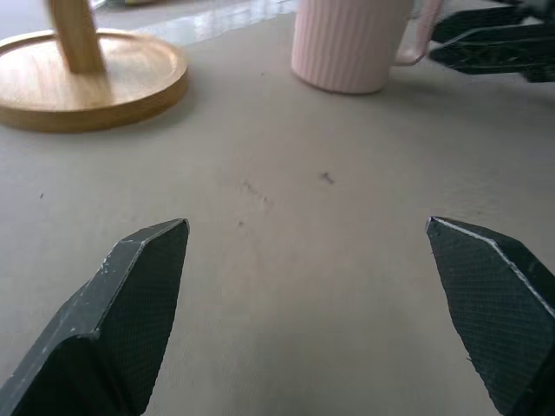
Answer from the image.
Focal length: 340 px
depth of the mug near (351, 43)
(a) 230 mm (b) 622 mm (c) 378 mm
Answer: a
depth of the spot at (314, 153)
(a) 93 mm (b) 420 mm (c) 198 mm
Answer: c
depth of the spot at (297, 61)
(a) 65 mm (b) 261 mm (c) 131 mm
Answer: b
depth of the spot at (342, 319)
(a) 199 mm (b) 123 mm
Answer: b
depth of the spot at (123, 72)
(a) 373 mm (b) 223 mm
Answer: b
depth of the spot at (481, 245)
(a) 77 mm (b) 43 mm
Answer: a
